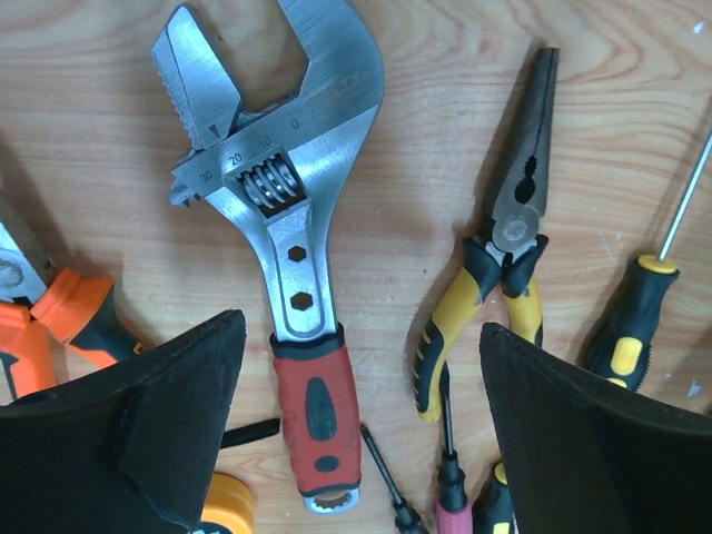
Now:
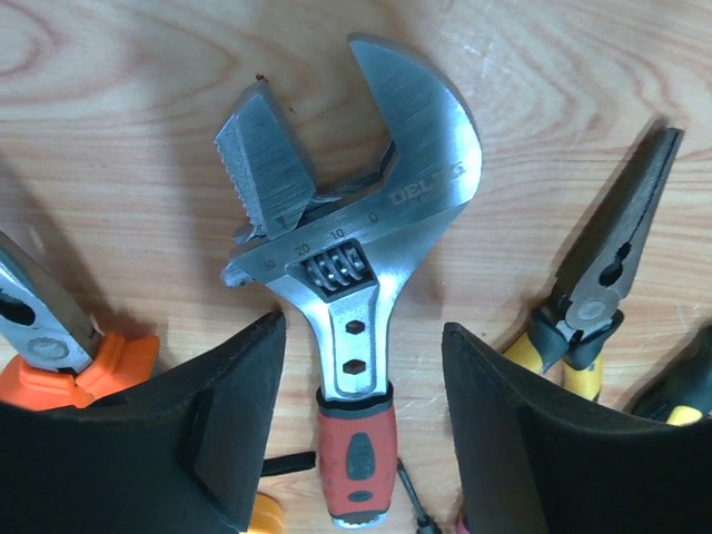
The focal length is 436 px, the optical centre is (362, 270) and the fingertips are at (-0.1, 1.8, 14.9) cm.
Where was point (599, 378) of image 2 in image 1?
[537, 308]
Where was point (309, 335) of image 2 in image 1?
[259, 275]
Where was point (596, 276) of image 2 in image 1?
[512, 192]
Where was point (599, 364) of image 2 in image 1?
[533, 290]
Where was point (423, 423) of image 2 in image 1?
[382, 379]
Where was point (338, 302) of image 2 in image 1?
[277, 224]
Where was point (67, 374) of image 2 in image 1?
[22, 305]
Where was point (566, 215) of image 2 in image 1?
[478, 139]
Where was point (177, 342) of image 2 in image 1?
[132, 286]
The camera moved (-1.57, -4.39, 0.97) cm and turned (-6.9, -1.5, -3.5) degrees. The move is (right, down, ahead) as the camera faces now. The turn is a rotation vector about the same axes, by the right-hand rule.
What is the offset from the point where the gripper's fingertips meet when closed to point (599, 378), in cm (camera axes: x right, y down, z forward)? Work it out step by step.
Match in image 1: (537, 308)
Lens distortion: small
With the camera's turn undone = (537, 308) rotated by (6.9, 1.5, 3.5) degrees = (548, 267)
Parallax in y = 267 − 378 = -111 px
Pixels from centre = 267 − 270 = -3 px
Depth = (focal length × move down − pixels from centre × move ahead) ÷ parallax = (436 × (-4.39) − (-3) × 0.97) ÷ (-111) = (-1914.04 − (-2.91)) ÷ (-111) = -1911.13 ÷ (-111) = 17.2 cm
Right of the camera = (x − centre x) × depth ÷ focal length = (599 − 362) × 17.2 ÷ 436 = 9.3 cm
Down from the camera = (y − centre y) × depth ÷ focal length = (378 − 270) × 17.2 ÷ 436 = 4.3 cm
From the fingertips = (right, down, depth) − fingertips = (9.3, 4.3, 17.2) − (-0.1, 1.8, 14.9) = (9.4, 2.5, 2.3) cm
Would the fingertips close on that exact spot? no
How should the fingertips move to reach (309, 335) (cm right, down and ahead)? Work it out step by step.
Match in image 1: (259, 275)
Lens distortion: small
With the camera's turn undone = (259, 275) rotated by (6.9, 1.5, 3.5) degrees = (272, 216)
Parallax in y = 216 − 335 = -119 px
Pixels from centre = 216 − 270 = -54 px
Depth = (focal length × move down − pixels from centre × move ahead) ÷ parallax = (436 × (-4.39) − (-54) × 0.97) ÷ (-119) = (-1914.04 − (-52.38)) ÷ (-119) = -1861.66 ÷ (-119) = 15.6 cm
Right of the camera = (x − centre x) × depth ÷ focal length = (309 − 362) × 15.6 ÷ 436 = -1.9 cm
Down from the camera = (y − centre y) × depth ÷ focal length = (335 − 270) × 15.6 ÷ 436 = 2.3 cm
From the fingertips = (right, down, depth) − fingertips = (-1.9, 2.3, 15.6) − (-0.1, 1.8, 14.9) = (-1.8, 0.5, 0.7) cm
Would the fingertips close on that exact spot? yes
